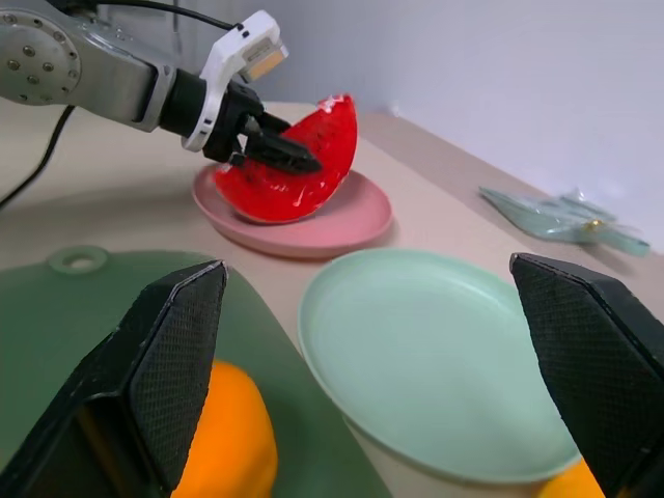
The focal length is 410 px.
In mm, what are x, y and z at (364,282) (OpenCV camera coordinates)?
(29, 28, 328)

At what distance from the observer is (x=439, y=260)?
0.359 meters

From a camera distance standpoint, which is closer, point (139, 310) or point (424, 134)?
point (139, 310)

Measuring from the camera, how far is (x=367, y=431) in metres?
0.212

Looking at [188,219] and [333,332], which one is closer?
[333,332]

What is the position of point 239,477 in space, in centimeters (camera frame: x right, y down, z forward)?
(-3.0, 7.9, 14.0)

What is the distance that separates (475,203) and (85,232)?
0.442m

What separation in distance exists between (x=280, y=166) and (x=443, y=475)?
265 millimetres

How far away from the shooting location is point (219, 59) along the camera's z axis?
0.301m

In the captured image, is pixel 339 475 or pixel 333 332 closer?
pixel 339 475

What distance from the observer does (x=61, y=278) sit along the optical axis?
0.892 ft

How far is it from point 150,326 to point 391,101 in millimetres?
902

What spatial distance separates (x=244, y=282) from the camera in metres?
0.304

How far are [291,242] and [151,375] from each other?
0.985 feet

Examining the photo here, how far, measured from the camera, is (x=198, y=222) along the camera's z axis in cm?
36.7

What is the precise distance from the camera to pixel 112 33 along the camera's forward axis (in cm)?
27.1

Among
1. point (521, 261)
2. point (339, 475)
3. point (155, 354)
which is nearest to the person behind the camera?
point (155, 354)

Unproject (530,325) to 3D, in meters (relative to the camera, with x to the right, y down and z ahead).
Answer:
(0.046, 0.018, 0.093)

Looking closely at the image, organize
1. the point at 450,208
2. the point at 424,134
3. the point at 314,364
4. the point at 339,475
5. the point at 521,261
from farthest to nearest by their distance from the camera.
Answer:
the point at 424,134
the point at 450,208
the point at 314,364
the point at 339,475
the point at 521,261

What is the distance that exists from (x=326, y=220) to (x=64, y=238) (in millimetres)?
224

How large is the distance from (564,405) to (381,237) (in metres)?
0.328

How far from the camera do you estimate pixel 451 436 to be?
0.220m

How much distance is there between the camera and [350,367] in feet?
0.819
